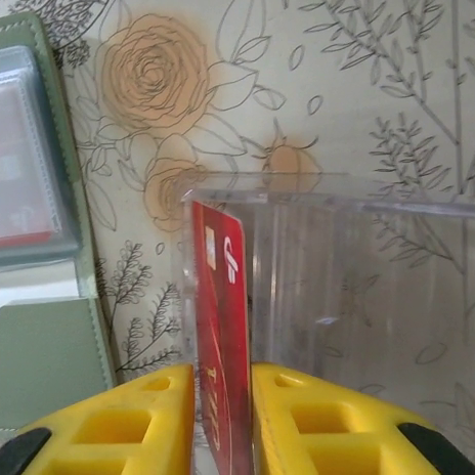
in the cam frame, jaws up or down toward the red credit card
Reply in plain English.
Looks like up.
